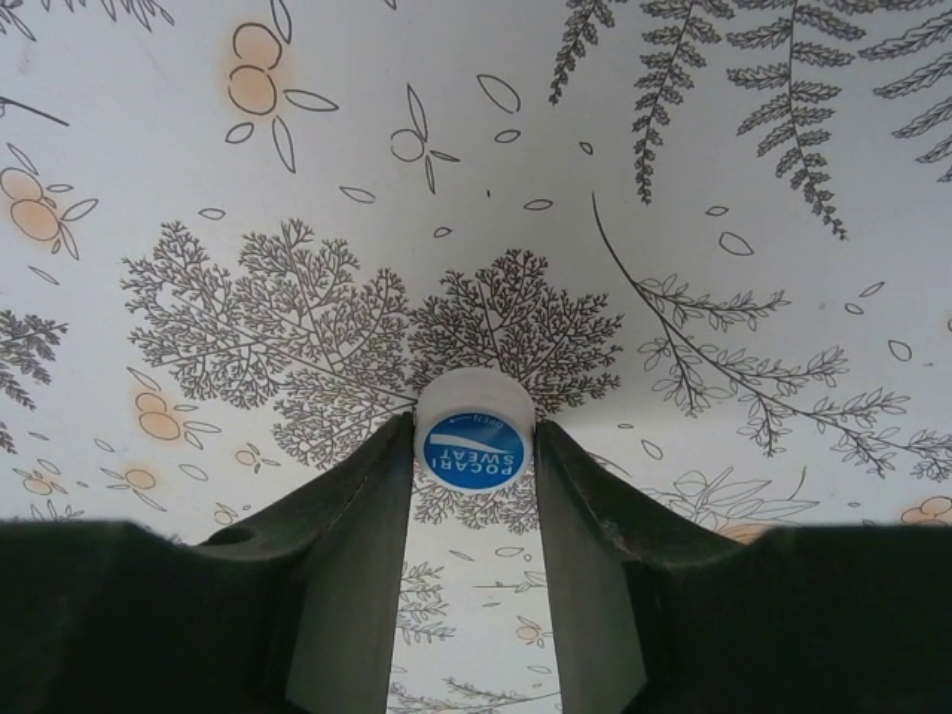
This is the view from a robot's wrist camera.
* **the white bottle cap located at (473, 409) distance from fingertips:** 0.014 m
